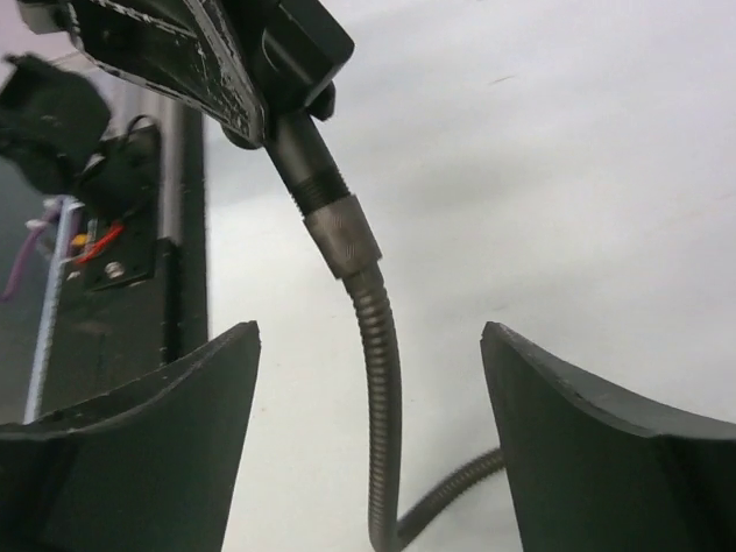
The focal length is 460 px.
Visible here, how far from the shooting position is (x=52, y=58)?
2.054 ft

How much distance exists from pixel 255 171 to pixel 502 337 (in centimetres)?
39.3

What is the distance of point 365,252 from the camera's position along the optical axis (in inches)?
6.80

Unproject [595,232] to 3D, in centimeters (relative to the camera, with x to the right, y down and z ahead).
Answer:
(17.7, -3.4, 35.0)

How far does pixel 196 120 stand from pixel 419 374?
40.0cm

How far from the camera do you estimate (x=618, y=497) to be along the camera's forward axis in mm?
65

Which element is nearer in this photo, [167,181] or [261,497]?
[261,497]

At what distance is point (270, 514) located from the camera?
0.313 meters

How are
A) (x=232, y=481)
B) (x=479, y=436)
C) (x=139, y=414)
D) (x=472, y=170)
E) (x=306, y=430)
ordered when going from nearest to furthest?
(x=139, y=414) → (x=232, y=481) → (x=479, y=436) → (x=306, y=430) → (x=472, y=170)

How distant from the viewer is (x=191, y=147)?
511 millimetres

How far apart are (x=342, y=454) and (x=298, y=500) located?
4.3 centimetres

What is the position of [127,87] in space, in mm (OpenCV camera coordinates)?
(-309, -242, 586)

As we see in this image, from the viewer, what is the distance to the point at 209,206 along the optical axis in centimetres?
46.1

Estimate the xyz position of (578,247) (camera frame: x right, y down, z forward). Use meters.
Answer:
(0.163, -0.022, 0.348)

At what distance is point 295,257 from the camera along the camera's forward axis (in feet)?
1.333

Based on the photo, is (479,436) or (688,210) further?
(688,210)

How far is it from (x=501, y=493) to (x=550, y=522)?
0.218 meters

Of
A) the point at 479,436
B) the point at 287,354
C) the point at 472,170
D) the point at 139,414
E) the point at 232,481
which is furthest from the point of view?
the point at 472,170

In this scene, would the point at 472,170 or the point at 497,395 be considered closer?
the point at 497,395

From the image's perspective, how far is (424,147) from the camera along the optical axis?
42.9 centimetres

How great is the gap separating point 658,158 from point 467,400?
253mm

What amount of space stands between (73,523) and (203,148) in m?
0.496

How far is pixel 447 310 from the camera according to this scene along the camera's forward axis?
1.149ft
